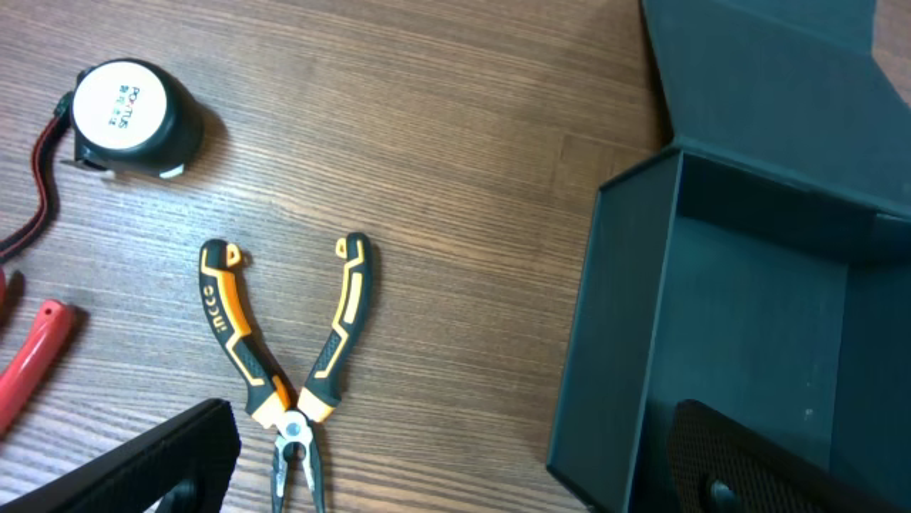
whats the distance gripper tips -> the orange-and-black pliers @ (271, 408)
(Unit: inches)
6.9 inches.
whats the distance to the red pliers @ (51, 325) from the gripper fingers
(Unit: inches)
9.5 inches.
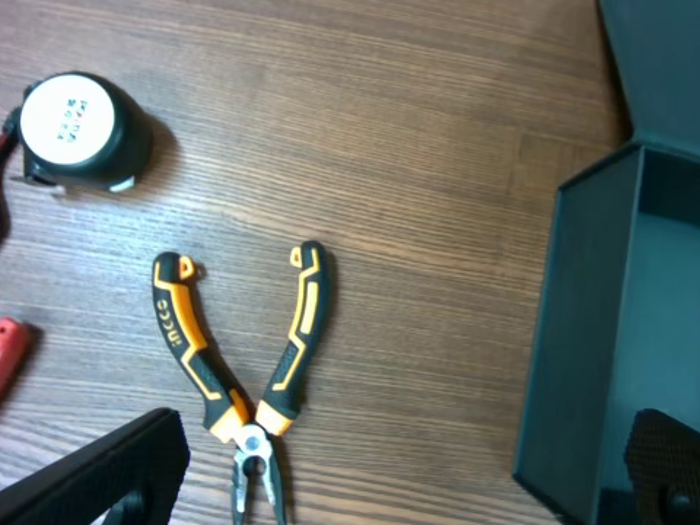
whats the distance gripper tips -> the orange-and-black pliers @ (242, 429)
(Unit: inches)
6.9 inches.
